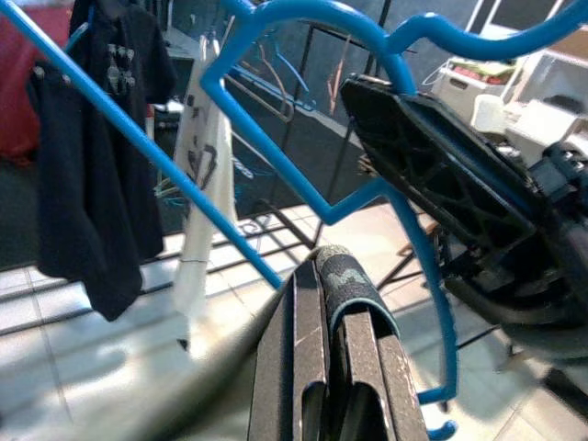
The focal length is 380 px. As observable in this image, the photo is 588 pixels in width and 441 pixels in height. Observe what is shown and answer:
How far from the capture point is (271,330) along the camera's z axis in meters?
0.08

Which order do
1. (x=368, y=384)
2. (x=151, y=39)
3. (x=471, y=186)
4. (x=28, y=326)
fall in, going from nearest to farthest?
(x=368, y=384)
(x=471, y=186)
(x=151, y=39)
(x=28, y=326)

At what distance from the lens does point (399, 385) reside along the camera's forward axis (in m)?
0.06

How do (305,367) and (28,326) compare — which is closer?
(305,367)

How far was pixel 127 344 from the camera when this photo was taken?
1020mm

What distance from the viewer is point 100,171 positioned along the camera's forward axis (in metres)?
0.70

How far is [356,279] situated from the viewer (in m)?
0.08

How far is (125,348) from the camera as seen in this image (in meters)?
1.01

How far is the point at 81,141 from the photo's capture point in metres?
0.65

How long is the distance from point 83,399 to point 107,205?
0.51 m

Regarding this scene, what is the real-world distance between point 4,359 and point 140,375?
0.32 m

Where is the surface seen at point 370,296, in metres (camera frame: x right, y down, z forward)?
(0.015, 0.016, 0.077)

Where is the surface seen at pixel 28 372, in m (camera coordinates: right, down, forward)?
(-0.656, 0.378, 0.903)

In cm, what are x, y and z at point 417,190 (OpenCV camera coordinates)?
(3.9, -0.9, 12.1)

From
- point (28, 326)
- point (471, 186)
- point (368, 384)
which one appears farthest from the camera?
point (28, 326)

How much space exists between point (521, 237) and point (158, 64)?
33.17 inches

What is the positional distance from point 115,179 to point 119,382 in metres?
0.54

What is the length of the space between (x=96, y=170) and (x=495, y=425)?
1286 millimetres

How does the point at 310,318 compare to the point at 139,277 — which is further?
the point at 139,277

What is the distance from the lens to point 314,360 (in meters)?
0.07

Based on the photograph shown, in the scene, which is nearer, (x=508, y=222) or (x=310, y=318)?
(x=310, y=318)

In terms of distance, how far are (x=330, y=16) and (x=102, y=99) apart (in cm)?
12.0

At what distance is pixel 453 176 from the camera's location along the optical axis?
4.44 inches
